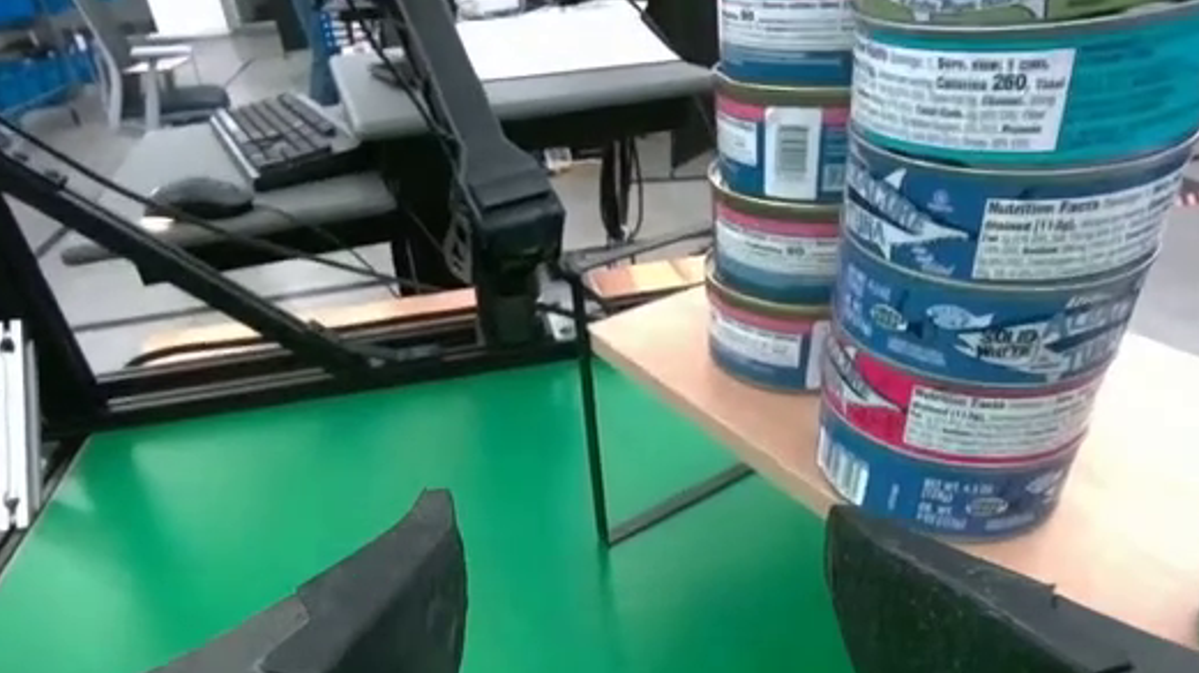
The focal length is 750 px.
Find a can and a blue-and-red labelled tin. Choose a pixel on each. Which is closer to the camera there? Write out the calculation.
Can: at (1084, 91), depth ≈ 16.1 cm
Blue-and-red labelled tin: at (782, 123), depth ≈ 26.6 cm
Depths: 16.1 < 26.6
Answer: can
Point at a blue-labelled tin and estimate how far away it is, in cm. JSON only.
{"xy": [976, 333], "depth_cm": 20.1}
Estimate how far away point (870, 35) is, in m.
0.184
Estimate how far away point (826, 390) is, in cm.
25.6
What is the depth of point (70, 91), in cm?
442.3
